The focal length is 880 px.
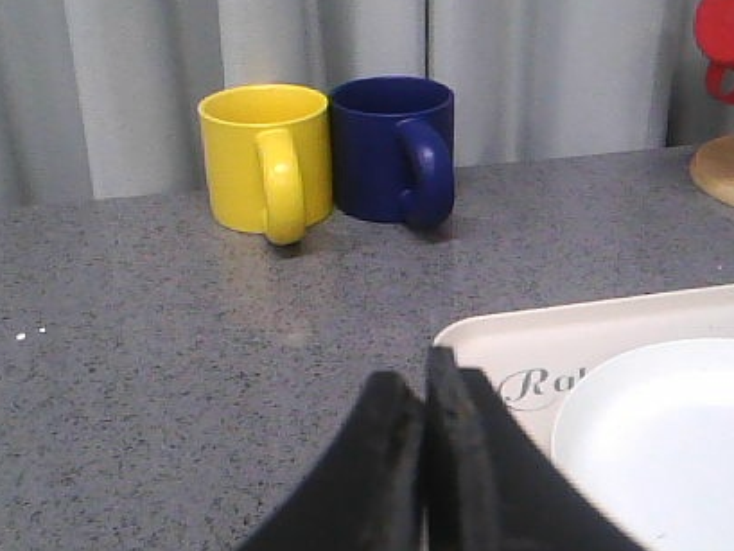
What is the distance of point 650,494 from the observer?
0.376 m

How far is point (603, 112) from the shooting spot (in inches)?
27.43

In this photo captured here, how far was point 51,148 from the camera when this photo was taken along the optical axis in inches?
27.13

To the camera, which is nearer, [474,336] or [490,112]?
[474,336]

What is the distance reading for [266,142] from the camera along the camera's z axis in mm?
571

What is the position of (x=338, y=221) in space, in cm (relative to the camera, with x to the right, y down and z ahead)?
(-2.0, -3.8, 62.6)

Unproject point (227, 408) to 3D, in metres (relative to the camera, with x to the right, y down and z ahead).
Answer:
(-0.069, 0.066, 0.448)

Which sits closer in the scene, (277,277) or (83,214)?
(277,277)

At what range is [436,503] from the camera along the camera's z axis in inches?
4.35

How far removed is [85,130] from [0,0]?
106mm

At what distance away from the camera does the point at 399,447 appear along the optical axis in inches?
3.88

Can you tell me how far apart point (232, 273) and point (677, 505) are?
1.014ft

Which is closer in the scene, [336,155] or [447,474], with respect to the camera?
[447,474]

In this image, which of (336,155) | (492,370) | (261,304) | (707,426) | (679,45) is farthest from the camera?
(679,45)

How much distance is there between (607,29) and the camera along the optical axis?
66.2cm

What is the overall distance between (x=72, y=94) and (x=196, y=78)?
8.9 cm

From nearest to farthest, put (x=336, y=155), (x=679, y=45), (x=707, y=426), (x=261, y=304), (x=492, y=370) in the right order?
(x=707, y=426) → (x=492, y=370) → (x=261, y=304) → (x=336, y=155) → (x=679, y=45)

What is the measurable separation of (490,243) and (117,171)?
0.287 m

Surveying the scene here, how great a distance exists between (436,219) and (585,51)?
0.664ft

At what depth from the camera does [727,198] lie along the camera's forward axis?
618 millimetres

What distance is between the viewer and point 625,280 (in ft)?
1.750

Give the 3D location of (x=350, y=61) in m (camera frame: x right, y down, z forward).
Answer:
(-0.012, -0.162, 0.663)

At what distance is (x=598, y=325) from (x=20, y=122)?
0.456 m
